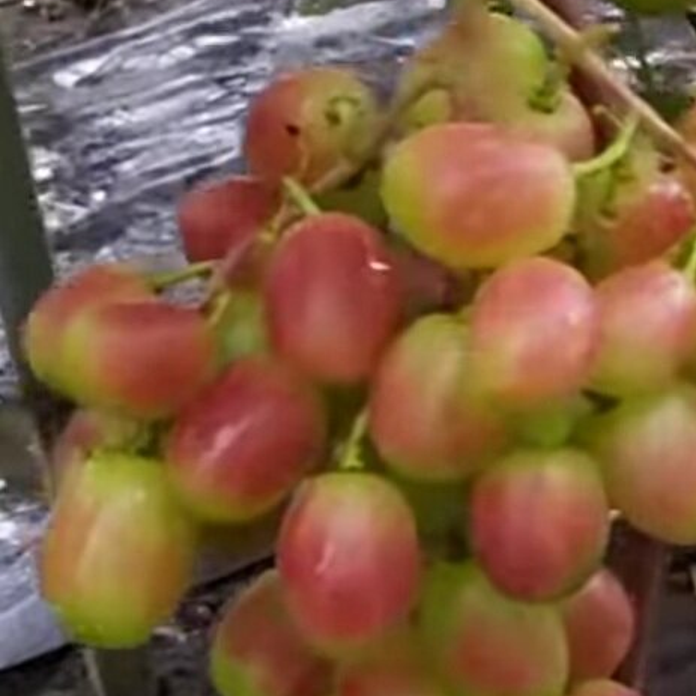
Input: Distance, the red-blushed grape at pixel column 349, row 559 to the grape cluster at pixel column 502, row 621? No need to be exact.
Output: ~0.03 m
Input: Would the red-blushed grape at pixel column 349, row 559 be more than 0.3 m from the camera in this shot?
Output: Yes
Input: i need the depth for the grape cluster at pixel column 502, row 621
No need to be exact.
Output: It's roughly 0.61 m from the lens.
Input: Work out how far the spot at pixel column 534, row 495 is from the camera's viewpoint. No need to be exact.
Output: Roughly 0.59 m from the viewpoint.
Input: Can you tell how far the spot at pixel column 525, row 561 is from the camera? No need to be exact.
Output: 0.59 m or so.
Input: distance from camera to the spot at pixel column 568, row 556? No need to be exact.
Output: I'd say 0.59 m.
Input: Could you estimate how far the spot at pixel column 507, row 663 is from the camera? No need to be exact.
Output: Depth: 0.61 m.
